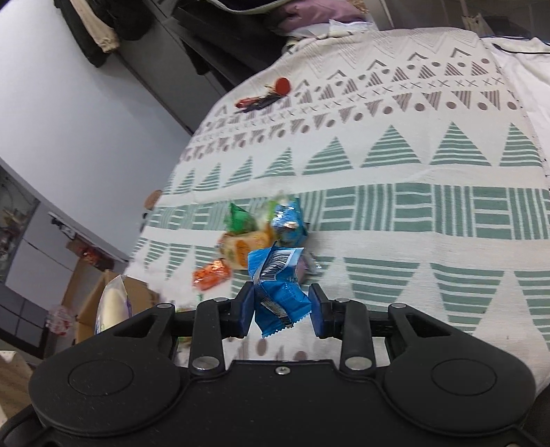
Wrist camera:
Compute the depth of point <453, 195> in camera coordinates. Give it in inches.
The depth is 8.1 in.

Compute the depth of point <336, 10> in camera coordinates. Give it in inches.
The depth is 23.0 in.

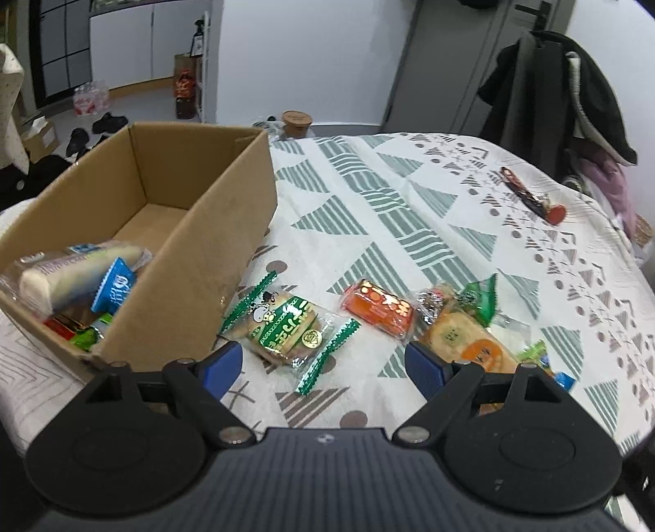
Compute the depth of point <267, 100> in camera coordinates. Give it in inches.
The depth is 46.3 in.

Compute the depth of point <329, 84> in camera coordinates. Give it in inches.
The depth is 48.6 in.

